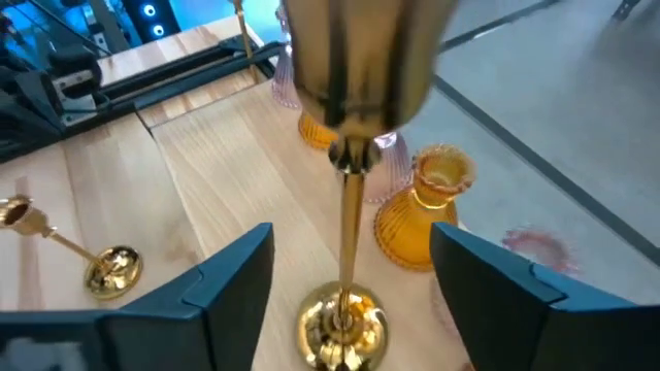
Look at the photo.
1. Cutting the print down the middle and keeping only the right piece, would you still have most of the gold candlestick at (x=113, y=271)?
no
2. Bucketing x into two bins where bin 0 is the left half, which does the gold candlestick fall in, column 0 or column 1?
column 0
